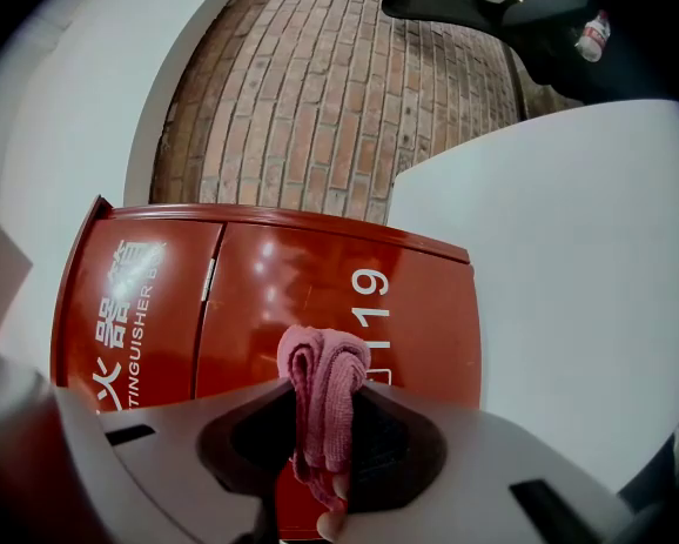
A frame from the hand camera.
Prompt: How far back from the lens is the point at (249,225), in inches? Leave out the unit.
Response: 6.0

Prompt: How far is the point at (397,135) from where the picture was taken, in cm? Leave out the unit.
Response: 46.8

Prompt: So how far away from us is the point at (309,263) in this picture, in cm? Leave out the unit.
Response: 15.3

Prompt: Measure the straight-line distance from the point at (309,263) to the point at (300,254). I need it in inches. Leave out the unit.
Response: 0.5

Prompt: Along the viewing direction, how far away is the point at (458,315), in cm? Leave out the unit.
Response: 17.7

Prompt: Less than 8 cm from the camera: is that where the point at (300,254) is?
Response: Nope.

